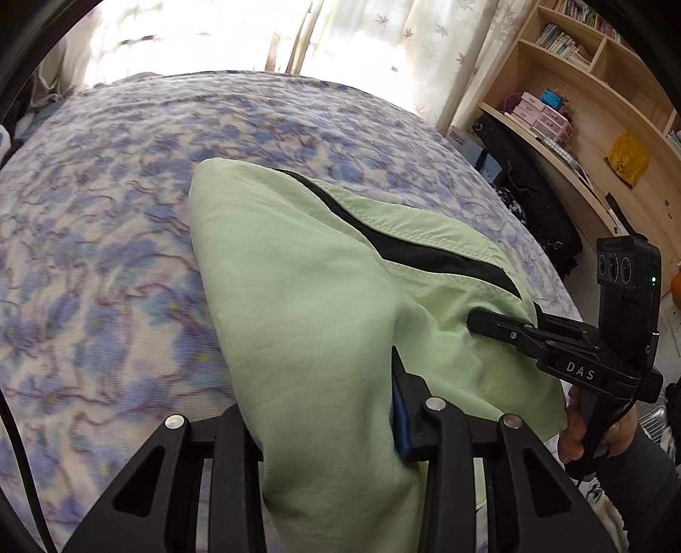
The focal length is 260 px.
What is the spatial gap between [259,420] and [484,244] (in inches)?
9.58

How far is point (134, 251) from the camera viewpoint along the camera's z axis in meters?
0.225

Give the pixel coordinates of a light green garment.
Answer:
(298, 298)

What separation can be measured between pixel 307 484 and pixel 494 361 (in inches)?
6.73

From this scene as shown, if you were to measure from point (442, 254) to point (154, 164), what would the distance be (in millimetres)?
424

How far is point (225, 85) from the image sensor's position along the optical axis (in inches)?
21.90

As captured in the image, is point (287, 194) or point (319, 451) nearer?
point (319, 451)

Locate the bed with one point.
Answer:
[107,213]

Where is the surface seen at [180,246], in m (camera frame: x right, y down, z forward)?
(-0.175, -0.047, 0.250)

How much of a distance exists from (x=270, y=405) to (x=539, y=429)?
21.9cm

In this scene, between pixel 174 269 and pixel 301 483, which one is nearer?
pixel 301 483

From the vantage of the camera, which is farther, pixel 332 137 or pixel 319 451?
pixel 332 137

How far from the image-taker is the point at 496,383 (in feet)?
0.542

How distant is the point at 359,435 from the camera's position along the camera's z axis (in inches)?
2.85

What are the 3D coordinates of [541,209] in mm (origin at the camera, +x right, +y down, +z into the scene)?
(820, -319, 792)

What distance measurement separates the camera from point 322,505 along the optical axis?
6.0 centimetres

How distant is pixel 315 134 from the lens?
1.532 ft

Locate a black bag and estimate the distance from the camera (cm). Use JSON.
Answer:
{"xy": [532, 200], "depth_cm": 81.5}

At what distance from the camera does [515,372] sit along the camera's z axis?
16.6 centimetres

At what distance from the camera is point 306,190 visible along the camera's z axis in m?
0.190
